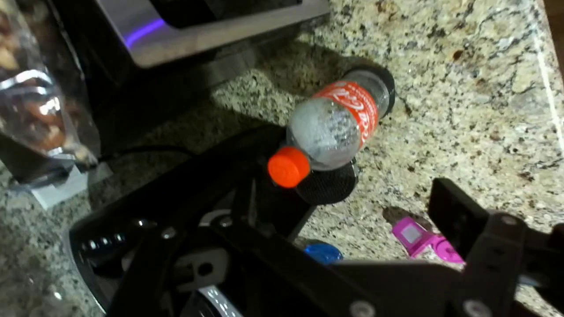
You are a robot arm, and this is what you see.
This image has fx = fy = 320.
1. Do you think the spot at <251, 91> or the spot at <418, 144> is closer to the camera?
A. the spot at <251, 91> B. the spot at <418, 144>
B
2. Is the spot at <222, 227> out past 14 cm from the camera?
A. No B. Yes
A
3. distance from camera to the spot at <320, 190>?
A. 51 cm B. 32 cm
A
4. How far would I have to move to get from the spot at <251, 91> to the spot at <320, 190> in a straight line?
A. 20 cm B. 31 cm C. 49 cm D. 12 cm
A
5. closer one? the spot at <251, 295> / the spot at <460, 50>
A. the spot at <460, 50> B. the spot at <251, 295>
B
